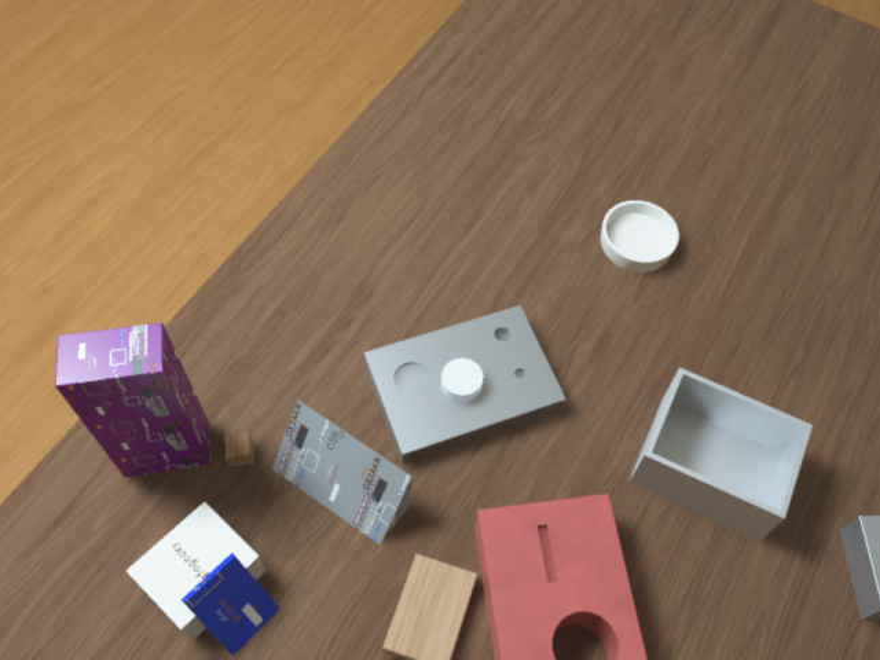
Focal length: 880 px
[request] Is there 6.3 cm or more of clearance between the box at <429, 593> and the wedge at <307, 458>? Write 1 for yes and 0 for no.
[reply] 0
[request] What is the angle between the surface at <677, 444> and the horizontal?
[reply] 0°.
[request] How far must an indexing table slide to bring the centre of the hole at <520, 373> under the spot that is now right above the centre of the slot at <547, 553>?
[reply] 18.2 cm.
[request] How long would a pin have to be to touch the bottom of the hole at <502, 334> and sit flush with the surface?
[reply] 1.0 cm.
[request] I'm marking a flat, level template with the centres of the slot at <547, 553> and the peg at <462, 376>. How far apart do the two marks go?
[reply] 18.3 cm.
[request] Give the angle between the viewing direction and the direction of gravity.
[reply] 31°.
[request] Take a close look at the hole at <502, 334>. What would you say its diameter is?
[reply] 1.7 cm.
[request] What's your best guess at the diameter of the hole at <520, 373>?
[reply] 1.1 cm.
